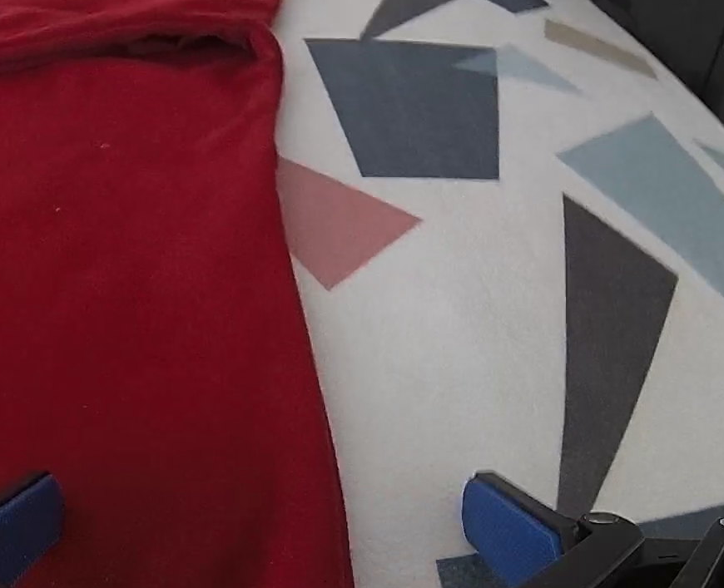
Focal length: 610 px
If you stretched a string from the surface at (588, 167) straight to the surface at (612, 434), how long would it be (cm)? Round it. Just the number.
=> 14
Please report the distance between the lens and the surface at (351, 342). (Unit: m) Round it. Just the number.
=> 0.18
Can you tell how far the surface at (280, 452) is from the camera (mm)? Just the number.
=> 147
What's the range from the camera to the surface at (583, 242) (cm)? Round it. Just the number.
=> 23
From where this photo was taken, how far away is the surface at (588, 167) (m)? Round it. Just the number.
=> 0.27
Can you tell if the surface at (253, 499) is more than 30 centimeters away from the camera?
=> No.
